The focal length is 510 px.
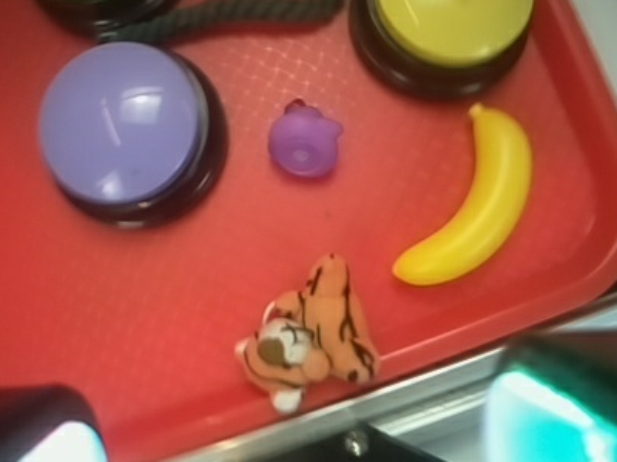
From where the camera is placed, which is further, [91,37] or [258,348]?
[91,37]

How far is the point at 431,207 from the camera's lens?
244 mm

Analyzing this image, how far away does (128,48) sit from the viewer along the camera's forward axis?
21.6 centimetres

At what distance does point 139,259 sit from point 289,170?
3.27 inches

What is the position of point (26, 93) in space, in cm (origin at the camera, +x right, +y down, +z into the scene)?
(-14.2, -7.0, 24.9)

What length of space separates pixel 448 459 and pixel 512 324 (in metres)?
0.067

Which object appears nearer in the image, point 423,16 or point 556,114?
point 423,16

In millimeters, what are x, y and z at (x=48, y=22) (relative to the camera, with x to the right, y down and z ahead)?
(-133, -107, 252)

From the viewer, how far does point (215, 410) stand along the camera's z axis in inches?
8.93

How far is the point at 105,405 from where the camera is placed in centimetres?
23.3

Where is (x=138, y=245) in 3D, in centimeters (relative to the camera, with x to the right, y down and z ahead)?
(-8.1, 0.7, 24.1)

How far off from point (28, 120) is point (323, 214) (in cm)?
15.4

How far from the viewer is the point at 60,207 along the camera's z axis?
9.56 inches

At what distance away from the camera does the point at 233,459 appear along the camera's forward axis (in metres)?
0.223

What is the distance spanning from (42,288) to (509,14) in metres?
0.249

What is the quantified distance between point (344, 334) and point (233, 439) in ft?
0.231

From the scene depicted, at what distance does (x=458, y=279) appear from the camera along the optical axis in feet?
0.787

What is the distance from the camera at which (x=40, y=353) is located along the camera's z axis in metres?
0.236

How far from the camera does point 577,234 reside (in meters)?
0.244

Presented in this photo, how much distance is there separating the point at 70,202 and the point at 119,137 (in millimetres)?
48

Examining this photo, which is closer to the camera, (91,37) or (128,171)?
(128,171)
